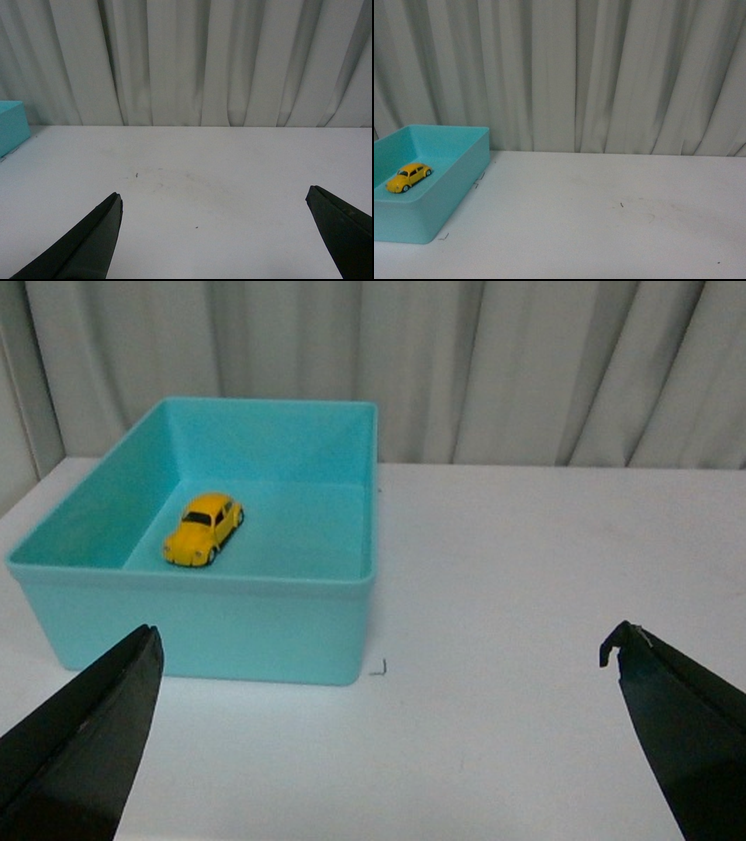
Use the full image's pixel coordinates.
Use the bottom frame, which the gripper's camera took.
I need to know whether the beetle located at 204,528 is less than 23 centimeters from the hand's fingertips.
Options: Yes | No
No
